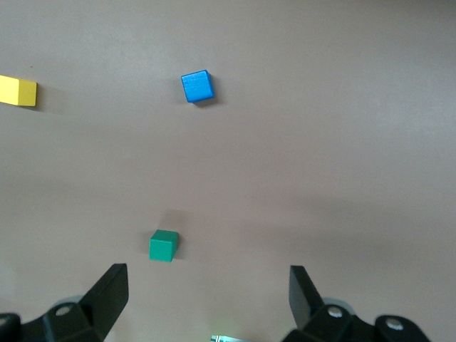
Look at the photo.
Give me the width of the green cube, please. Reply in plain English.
I'd estimate 5.7 centimeters.
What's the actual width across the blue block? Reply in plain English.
roughly 5.4 centimeters
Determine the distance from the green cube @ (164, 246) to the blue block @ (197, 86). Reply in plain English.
Around 31.7 centimeters, point to point.
